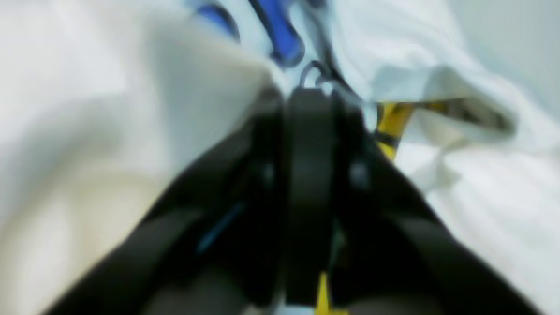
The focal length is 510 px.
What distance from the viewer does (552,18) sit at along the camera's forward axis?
347 mm

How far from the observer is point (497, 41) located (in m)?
0.317

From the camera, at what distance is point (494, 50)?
1.033 feet

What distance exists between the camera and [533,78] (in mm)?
336

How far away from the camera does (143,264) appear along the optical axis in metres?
0.070

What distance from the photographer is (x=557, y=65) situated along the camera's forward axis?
352 mm

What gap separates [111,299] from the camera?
0.065 m

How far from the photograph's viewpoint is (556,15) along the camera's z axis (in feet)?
1.146
